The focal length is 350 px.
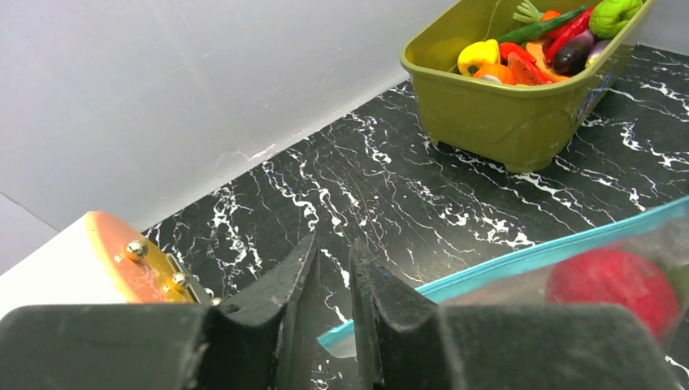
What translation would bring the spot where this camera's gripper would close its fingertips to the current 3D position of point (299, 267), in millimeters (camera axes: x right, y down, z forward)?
(-11, 5, -27)

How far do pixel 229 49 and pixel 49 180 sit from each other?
395 millimetres

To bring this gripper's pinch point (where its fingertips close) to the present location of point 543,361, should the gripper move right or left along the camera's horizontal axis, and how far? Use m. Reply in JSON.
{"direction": "right", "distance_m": 0.020}

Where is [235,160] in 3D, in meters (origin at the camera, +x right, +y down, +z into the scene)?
(-0.222, -0.082, 0.756)

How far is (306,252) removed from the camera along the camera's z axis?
0.137 meters

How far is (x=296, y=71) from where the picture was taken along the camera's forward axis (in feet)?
2.328

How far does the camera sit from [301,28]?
2.184 feet

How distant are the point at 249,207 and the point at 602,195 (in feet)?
1.870

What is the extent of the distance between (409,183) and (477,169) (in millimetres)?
113

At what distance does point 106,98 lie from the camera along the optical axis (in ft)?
1.923

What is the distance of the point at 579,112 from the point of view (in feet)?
1.589

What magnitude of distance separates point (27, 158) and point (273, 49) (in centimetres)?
46.1

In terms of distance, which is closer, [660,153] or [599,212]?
[599,212]

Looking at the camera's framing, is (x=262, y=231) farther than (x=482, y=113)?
Yes

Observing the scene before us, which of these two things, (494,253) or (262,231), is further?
(262,231)

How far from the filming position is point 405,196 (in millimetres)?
584

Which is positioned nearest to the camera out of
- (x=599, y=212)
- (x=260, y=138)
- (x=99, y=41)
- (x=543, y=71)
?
(x=599, y=212)

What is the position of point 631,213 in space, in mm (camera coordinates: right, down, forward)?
(387, 20, 457)

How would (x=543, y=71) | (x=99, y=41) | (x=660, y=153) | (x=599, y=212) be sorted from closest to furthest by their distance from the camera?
(x=599, y=212) → (x=660, y=153) → (x=99, y=41) → (x=543, y=71)

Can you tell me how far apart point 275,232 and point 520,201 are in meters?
0.394

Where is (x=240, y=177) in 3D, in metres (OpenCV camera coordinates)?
(-0.208, -0.044, 0.744)

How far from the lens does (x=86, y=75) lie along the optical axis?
55.6cm

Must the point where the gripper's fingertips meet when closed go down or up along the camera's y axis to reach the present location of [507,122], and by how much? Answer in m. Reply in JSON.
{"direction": "up", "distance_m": 0.122}

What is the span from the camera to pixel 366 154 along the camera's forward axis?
2.231 feet

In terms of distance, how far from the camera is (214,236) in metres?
0.647

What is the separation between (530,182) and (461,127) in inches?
5.23

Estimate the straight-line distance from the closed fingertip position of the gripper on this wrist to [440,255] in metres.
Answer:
0.380
